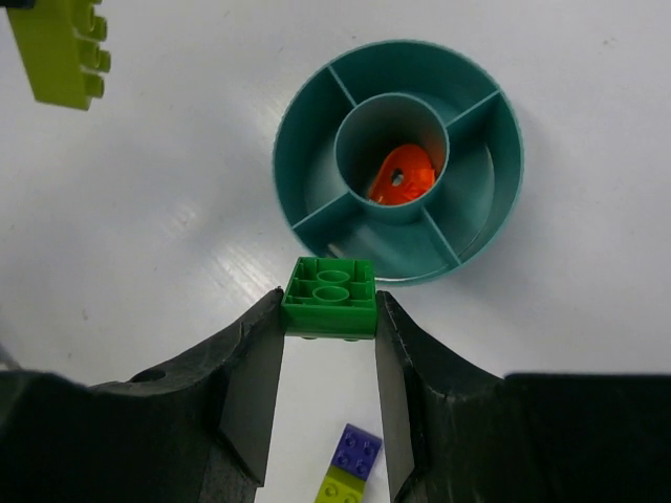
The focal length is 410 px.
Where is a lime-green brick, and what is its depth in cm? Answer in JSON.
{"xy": [59, 34], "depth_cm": 14.5}
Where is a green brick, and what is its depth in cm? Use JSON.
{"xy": [329, 296], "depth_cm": 14.7}
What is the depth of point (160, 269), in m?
0.369
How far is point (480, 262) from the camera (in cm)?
32.5
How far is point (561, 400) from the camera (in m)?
0.033
